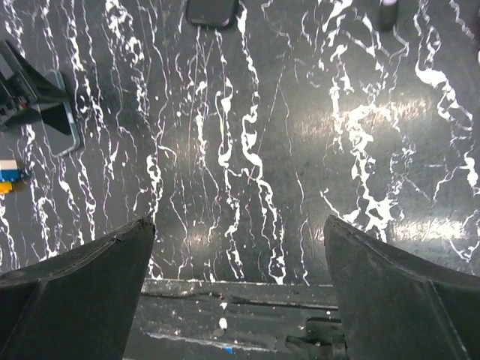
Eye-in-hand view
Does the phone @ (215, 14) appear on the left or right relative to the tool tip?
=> left
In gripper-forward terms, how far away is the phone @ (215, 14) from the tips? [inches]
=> 13.7
